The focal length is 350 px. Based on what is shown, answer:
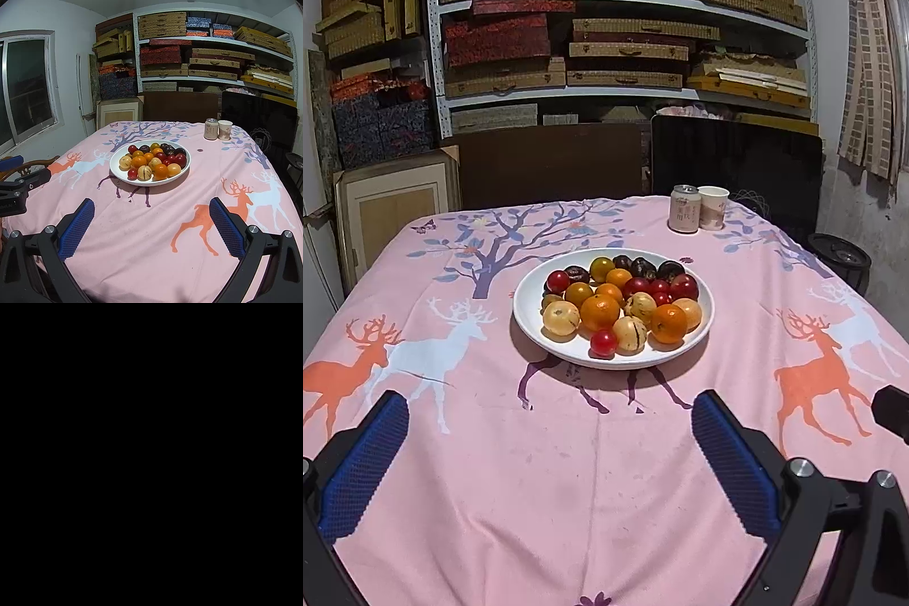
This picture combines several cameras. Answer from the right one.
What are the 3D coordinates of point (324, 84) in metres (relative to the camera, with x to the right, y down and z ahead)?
(-1.323, -1.096, 1.035)

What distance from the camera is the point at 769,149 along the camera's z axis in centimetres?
147.4

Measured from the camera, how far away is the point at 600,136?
143.2cm

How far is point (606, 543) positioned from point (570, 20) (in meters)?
1.774

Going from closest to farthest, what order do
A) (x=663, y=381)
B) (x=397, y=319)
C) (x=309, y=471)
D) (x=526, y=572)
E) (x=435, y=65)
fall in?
(x=309, y=471) → (x=526, y=572) → (x=663, y=381) → (x=397, y=319) → (x=435, y=65)

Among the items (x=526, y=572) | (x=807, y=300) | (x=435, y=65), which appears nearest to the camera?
(x=526, y=572)

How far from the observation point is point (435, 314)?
1.430ft

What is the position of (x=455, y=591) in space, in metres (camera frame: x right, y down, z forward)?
(-0.093, 0.202, 0.163)

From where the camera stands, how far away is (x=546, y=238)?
2.217ft

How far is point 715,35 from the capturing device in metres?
1.295

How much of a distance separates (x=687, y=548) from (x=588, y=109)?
64.68 inches

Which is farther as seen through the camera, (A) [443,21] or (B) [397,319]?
(A) [443,21]

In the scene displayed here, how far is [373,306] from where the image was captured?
440 mm

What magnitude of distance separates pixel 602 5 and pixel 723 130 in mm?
796

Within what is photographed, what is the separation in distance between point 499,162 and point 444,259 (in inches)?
38.78

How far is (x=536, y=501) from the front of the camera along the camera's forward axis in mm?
245

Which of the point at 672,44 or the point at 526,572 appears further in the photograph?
the point at 672,44

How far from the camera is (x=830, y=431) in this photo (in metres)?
0.296

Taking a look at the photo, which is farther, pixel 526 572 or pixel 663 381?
pixel 663 381

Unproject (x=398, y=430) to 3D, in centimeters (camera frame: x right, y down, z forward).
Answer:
(-6.7, 4.3, 9.5)

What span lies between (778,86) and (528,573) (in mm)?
1961

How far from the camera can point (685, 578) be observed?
0.186 meters

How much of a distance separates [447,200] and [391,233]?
31.7 centimetres
